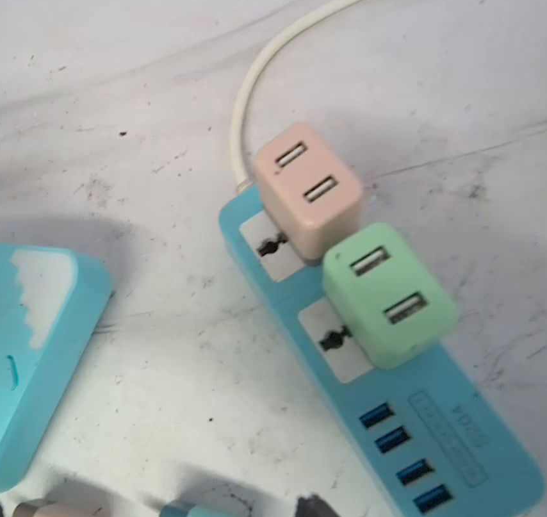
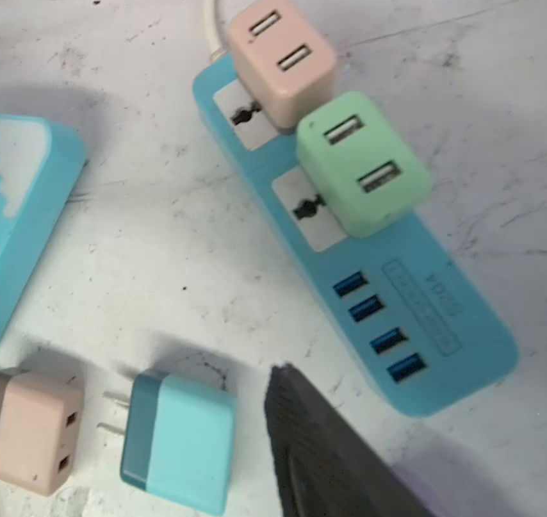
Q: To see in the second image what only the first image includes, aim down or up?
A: up
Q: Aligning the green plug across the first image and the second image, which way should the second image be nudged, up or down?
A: down
